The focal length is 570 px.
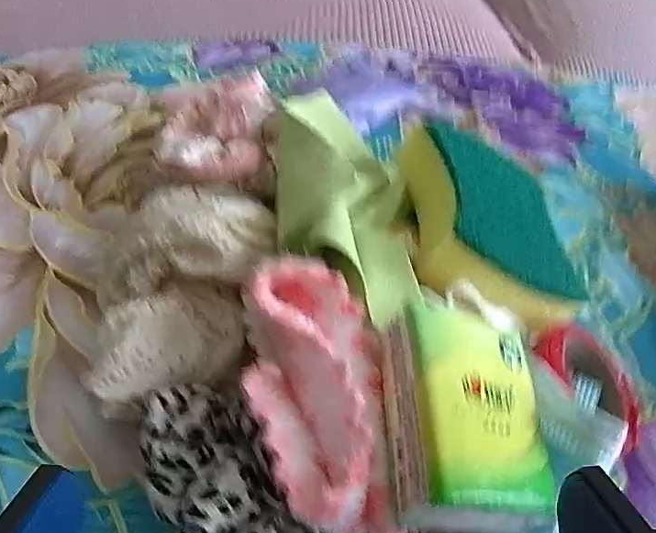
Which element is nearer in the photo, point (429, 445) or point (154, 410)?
point (429, 445)

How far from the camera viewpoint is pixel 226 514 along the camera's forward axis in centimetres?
13.6

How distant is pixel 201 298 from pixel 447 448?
10.8 centimetres

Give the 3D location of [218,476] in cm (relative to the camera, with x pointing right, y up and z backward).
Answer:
(-3.0, -5.7, -14.3)

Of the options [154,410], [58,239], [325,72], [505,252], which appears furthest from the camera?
[325,72]

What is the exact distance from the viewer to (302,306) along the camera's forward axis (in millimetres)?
171

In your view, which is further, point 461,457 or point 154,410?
point 154,410

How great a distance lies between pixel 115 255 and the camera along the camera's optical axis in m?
0.22

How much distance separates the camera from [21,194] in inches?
11.03

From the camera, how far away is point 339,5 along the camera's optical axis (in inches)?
19.97

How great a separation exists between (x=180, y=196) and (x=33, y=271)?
0.09m

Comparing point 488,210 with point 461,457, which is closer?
point 461,457

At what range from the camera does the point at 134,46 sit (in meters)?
0.43

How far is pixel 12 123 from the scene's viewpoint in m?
0.33

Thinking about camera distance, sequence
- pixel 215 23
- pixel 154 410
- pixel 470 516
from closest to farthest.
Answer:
pixel 470 516, pixel 154 410, pixel 215 23

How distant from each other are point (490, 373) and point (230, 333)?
9.2 centimetres

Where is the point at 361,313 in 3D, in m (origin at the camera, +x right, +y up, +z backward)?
(0.010, -0.014, -0.169)

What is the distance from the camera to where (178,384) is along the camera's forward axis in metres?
0.18

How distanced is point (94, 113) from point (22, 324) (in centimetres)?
17.3

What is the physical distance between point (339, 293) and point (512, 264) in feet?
0.23

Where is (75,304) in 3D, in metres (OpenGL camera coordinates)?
(-0.113, -0.015, -0.234)

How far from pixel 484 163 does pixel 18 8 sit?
1.879 ft

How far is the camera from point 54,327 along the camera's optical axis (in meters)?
0.23
